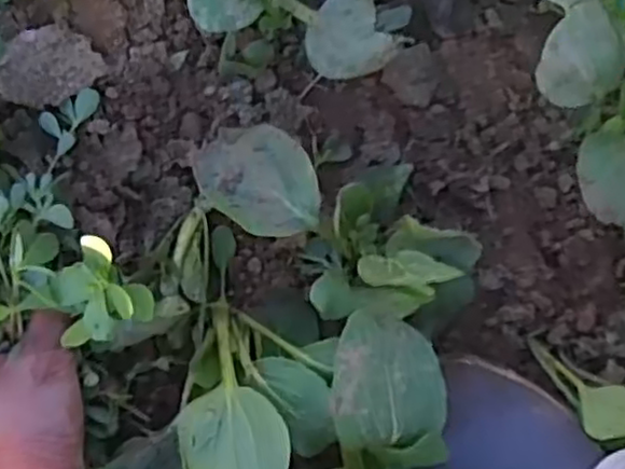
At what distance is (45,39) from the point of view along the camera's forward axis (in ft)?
1.352

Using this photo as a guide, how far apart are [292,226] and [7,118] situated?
0.627ft

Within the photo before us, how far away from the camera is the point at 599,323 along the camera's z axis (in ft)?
1.600

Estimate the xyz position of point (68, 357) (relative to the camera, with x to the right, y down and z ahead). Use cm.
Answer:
(-13.2, 6.7, 38.6)

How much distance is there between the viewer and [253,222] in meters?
0.393

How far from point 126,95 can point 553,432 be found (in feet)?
1.051

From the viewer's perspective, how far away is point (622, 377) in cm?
48.3

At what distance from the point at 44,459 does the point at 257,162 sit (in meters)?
0.191

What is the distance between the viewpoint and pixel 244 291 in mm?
457

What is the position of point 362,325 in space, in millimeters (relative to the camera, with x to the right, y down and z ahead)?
(23, 45, 386)

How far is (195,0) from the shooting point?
369mm

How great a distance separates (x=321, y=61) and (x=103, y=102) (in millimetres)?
139

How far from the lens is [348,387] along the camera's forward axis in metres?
0.372

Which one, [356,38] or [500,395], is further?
[500,395]

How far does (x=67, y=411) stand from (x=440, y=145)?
0.264 m

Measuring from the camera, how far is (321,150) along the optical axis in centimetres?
45.1

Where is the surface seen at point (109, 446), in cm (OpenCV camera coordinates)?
(-12.1, 12.6, 43.0)

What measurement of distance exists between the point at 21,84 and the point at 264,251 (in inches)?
7.12

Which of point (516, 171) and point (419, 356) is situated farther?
point (516, 171)

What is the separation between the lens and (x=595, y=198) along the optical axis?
0.401m

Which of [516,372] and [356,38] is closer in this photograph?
[356,38]
